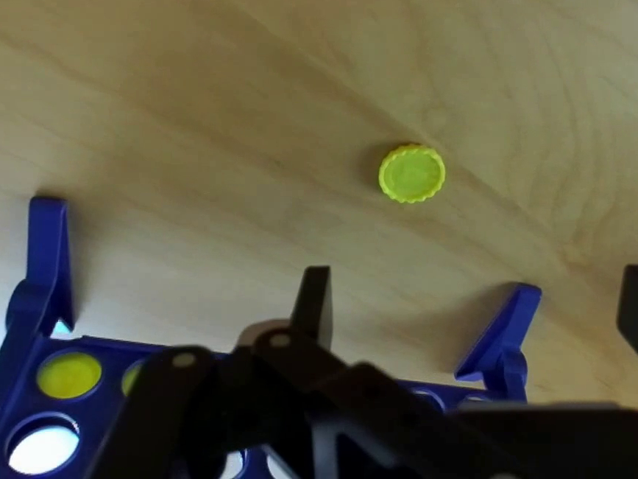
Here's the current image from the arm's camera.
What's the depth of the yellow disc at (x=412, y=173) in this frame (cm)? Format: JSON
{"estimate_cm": 26}

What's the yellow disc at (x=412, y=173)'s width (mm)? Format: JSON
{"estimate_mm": 33}

